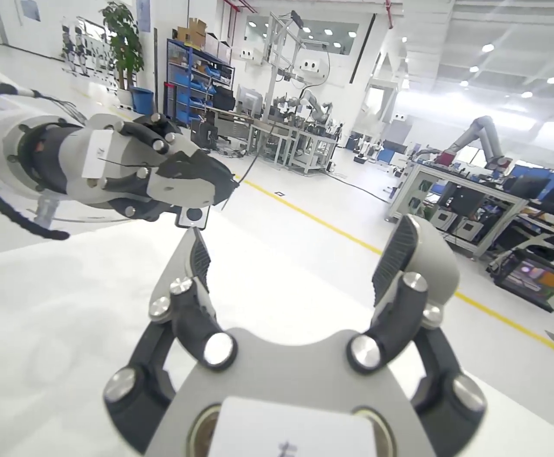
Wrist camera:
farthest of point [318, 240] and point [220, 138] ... Point [220, 138].
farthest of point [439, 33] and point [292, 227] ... Point [439, 33].
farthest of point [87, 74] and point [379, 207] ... Point [87, 74].
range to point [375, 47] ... 495 cm.
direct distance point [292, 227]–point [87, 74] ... 605 cm.
